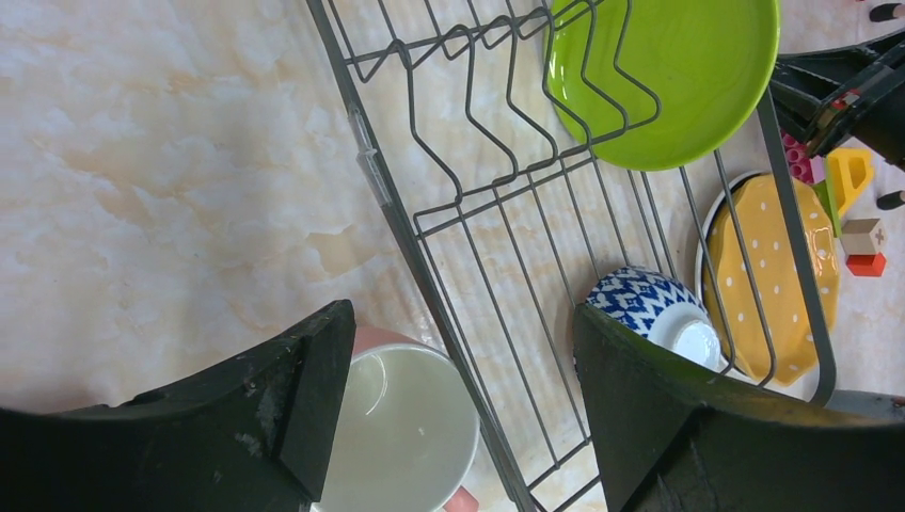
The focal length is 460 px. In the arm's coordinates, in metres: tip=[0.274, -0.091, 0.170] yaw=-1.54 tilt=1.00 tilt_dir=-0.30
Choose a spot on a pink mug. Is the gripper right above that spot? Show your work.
Pink mug: pixel (400, 427)
Spot straight below the gripper: (350, 298)
Offset right in the picture ≈ 0.018 m
Offset up in the picture ≈ -0.069 m
Picture right, in the arm's axes = (cos(yaw), sin(yaw)) = (cos(-1.54), sin(-1.54)) = (0.031, -1.000)
Picture up, in the arm's axes = (-sin(yaw), cos(yaw)) = (1.000, 0.031)
Move = offset right × picture right + offset up × picture up = 0.018 × (0.031, -1.000) + (-0.069) × (1.000, 0.031) = (-0.068, -0.020) m
New position = tip + move = (0.274, -0.091) + (-0.068, -0.020) = (0.206, -0.111) m
Distance to move = √((-0.068)² + (-0.020)²) = 0.071 m
Lined up (within 0.02 m)? 0.071 ≥ 0.02, so no
